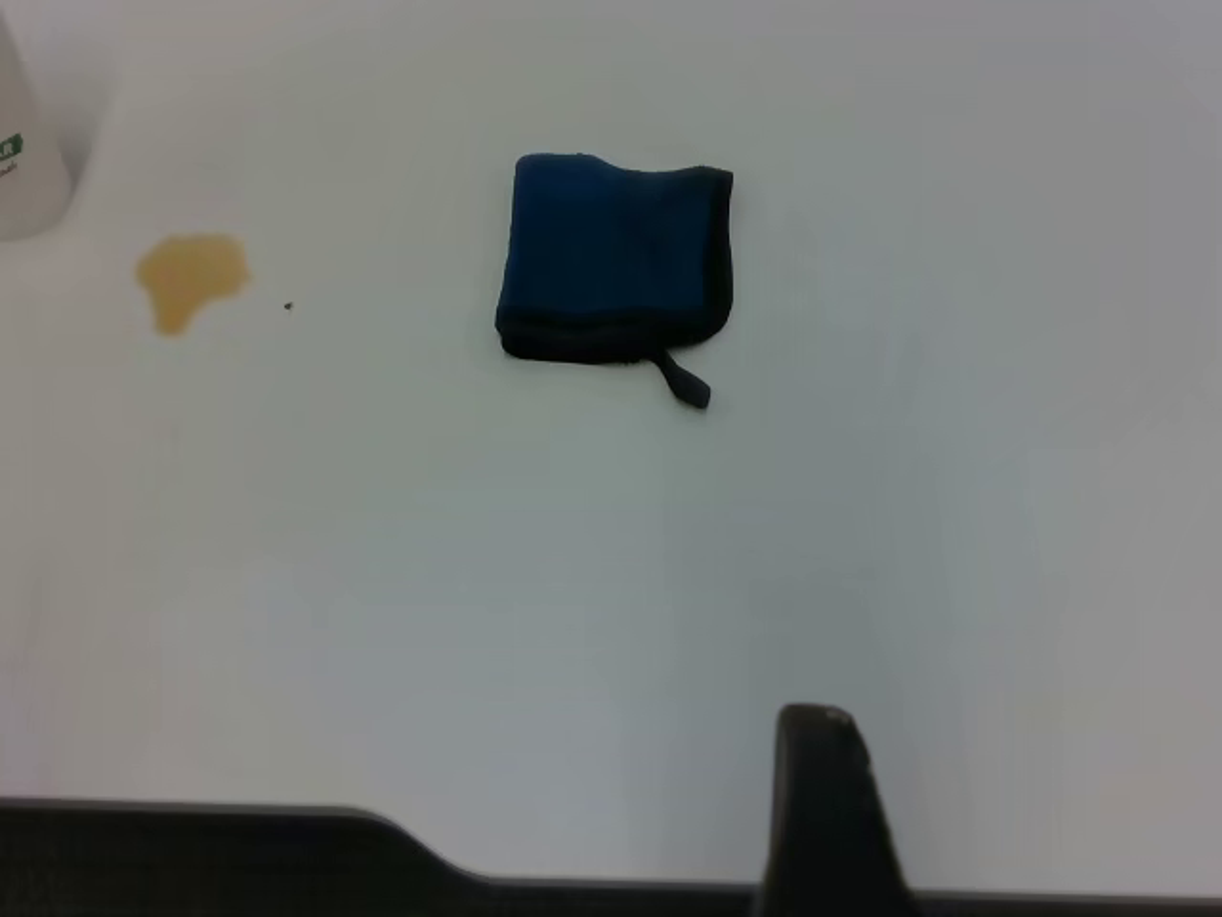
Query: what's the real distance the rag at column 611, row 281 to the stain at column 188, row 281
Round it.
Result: It's about 21 cm.
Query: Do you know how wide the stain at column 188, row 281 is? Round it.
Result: Somewhere near 5 cm.
